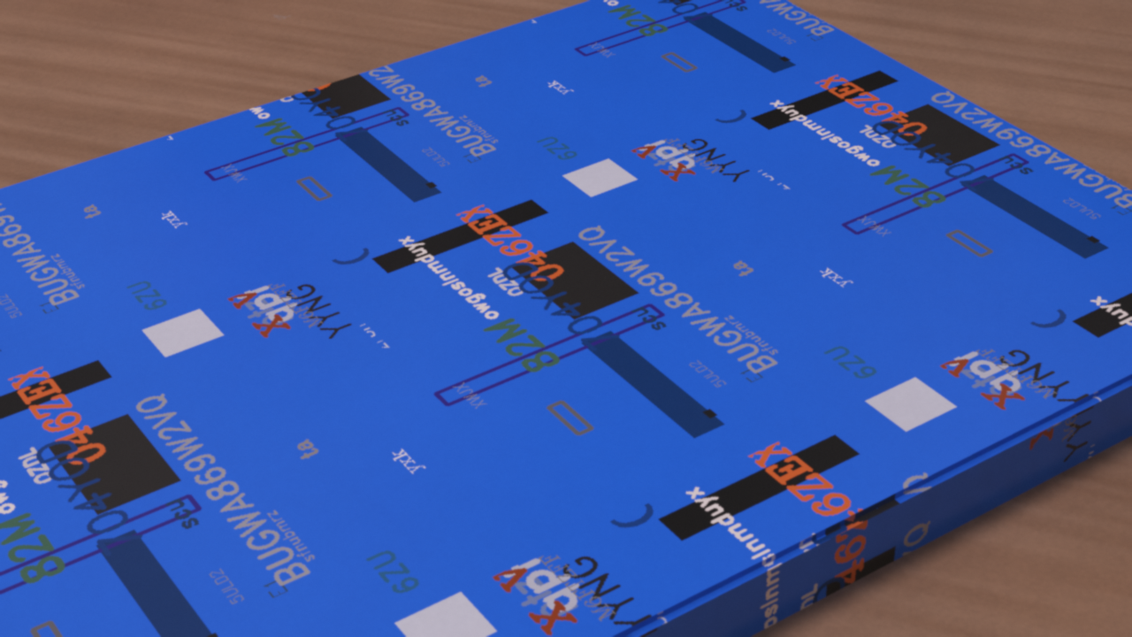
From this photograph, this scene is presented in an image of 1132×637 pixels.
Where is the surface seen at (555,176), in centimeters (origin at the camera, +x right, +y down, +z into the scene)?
(-0.2, -2.3, 30.8)

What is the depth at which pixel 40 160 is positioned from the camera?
0.338m

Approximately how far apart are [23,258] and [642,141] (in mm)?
102

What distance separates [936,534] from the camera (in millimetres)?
251

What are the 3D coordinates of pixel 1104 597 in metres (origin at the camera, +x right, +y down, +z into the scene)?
(0.069, 0.036, 0.241)

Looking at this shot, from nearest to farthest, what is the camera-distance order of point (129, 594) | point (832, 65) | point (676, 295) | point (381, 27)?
point (129, 594) < point (676, 295) < point (832, 65) < point (381, 27)

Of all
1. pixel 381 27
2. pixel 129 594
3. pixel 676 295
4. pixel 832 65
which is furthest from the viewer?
pixel 381 27

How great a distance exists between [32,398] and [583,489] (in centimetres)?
7.9

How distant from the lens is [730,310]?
0.906ft

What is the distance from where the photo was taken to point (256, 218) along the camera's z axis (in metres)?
0.300

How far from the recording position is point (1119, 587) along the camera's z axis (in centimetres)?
24.3

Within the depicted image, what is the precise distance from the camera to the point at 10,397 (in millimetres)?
263

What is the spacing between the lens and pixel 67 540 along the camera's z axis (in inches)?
9.38

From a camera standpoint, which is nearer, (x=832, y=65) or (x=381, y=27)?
(x=832, y=65)

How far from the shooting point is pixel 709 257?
28.8 cm

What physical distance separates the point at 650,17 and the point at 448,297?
97 mm

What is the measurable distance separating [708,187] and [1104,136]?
0.263 ft

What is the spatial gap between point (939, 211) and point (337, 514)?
11.2 centimetres

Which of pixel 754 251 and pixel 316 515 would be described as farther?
pixel 754 251

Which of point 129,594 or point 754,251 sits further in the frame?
point 754,251

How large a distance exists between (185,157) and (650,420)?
4.11 inches

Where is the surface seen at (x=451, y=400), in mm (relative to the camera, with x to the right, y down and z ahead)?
(-16, 11, 260)

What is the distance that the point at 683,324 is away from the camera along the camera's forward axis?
10.77 inches
